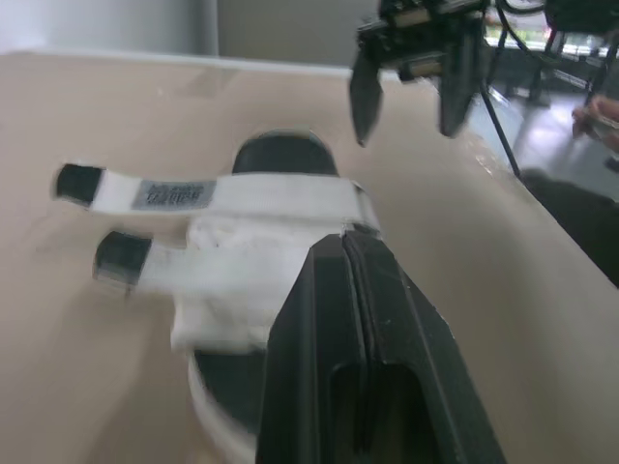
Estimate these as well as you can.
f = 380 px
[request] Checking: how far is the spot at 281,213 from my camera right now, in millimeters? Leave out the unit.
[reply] 182
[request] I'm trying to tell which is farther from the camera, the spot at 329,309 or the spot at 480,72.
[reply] spot at 480,72
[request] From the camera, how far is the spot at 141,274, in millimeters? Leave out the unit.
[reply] 145
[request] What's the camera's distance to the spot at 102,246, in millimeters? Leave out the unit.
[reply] 146
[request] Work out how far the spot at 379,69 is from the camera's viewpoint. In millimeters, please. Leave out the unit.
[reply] 257
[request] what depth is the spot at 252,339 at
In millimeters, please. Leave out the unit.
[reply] 142
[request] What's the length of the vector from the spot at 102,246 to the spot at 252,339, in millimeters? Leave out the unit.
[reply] 69
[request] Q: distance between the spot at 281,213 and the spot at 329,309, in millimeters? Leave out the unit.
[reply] 121
